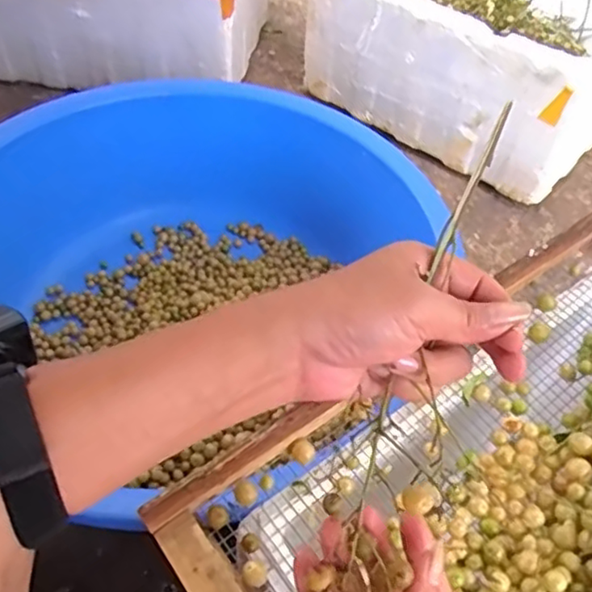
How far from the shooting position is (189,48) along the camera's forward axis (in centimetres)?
119.1

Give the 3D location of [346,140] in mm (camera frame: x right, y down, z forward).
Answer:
(85, -262, 1013)

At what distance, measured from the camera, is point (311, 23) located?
3.948 feet

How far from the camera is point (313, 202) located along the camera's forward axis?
1.089 m

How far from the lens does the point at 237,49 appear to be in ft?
4.033

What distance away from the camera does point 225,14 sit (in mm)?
1099

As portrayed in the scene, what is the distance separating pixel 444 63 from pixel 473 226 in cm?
30.1

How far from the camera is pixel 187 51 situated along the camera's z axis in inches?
47.08

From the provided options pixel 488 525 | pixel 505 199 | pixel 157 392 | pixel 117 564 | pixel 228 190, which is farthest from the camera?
pixel 505 199

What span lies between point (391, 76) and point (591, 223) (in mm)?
617

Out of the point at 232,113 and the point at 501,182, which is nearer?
the point at 232,113

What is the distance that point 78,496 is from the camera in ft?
0.876

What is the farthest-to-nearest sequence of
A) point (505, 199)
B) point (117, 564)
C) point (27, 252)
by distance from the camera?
point (505, 199) > point (27, 252) > point (117, 564)

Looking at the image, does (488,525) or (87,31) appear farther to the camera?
(87,31)

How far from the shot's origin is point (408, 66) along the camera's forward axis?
113.3 centimetres

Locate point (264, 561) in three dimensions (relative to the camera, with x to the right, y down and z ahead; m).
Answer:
(-0.023, 0.193, 0.463)

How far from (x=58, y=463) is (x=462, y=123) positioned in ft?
3.435

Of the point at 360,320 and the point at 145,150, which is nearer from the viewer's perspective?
the point at 360,320

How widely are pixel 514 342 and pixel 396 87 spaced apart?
0.963 m

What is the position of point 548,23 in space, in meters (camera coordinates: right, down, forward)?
(0.502, -0.541, 1.198)

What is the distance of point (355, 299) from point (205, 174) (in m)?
0.801

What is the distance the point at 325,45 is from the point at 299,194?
351mm

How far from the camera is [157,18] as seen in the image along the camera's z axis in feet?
3.693
